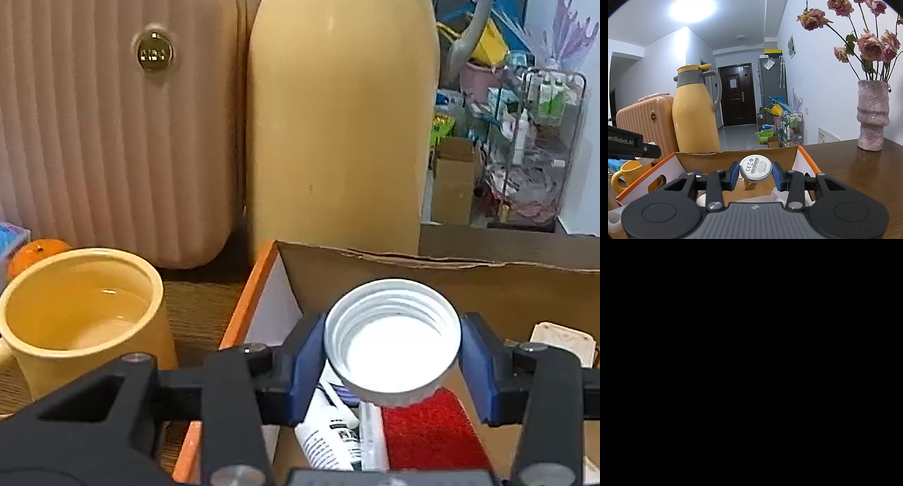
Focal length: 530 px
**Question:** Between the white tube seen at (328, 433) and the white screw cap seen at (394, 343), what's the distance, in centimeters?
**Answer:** 12.1

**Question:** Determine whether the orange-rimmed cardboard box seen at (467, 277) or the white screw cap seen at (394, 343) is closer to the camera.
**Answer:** white screw cap

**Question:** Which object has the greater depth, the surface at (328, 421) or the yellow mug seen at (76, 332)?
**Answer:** yellow mug seen at (76, 332)

